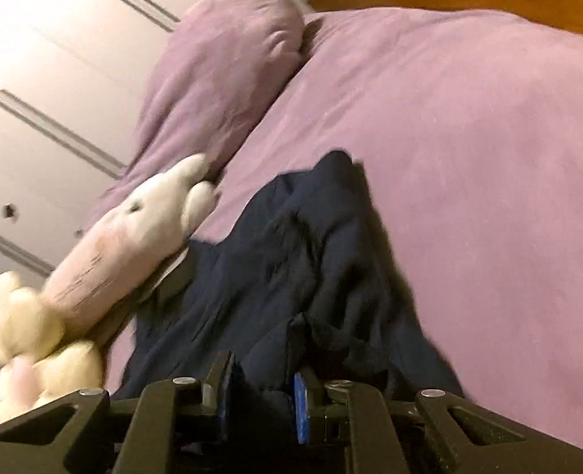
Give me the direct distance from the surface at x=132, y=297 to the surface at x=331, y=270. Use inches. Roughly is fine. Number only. 25
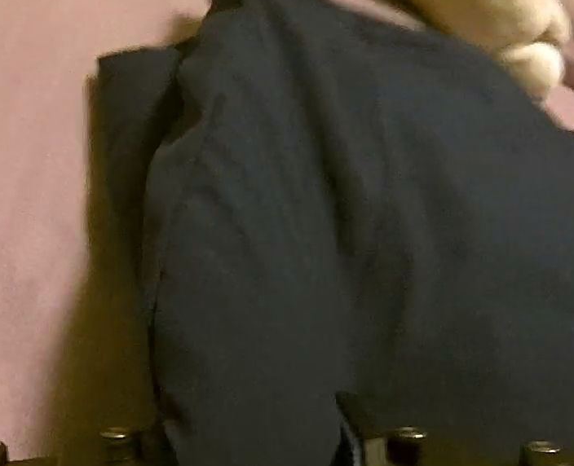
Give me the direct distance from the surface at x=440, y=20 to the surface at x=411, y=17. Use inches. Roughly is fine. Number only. 1
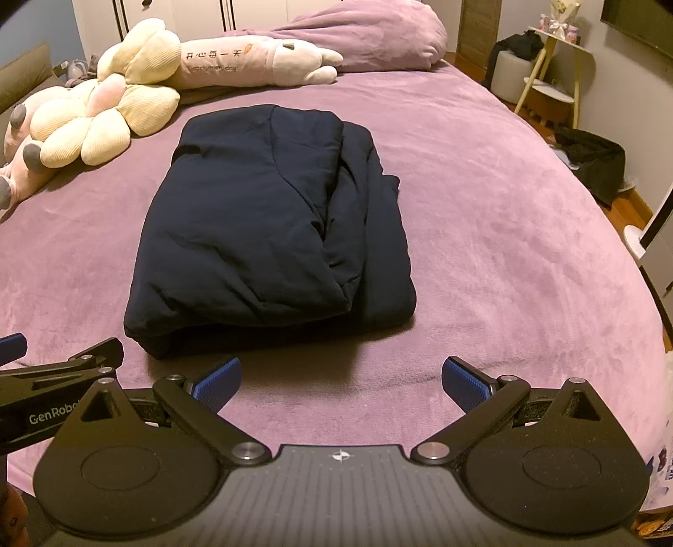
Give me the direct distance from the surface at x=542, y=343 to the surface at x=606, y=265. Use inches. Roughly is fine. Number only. 7
